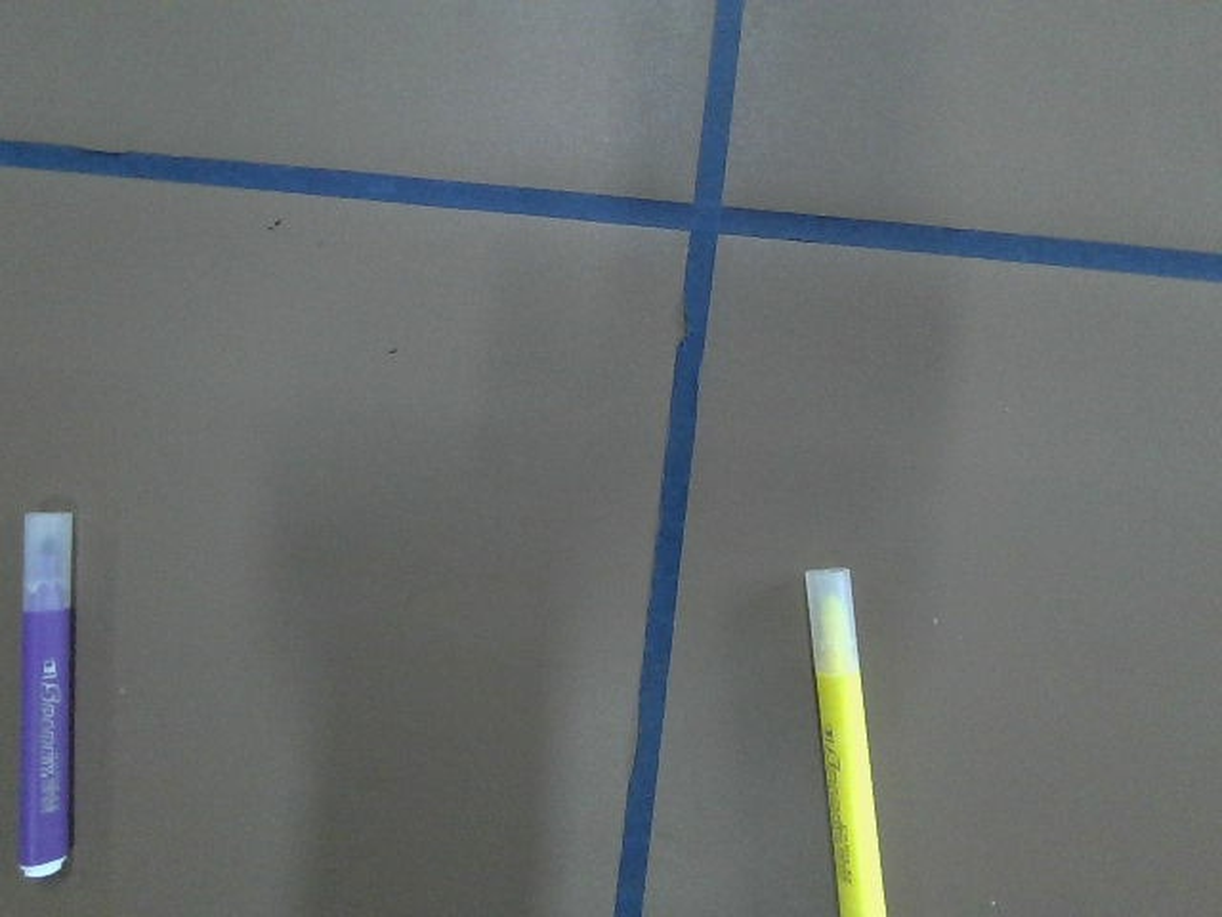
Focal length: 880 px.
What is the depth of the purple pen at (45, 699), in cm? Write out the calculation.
Physical size ~ 13.3 cm
Edges: (44, 876), (48, 513)
Size in the image = sqrt((48 - 44)**2 + (876 - 513)**2) = 363 px
Depth = focal length * physical size / size in the image = 880 * 13.3 / 363 = 32.2 cm
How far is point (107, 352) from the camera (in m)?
0.334
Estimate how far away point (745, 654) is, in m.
0.323
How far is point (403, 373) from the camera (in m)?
0.330
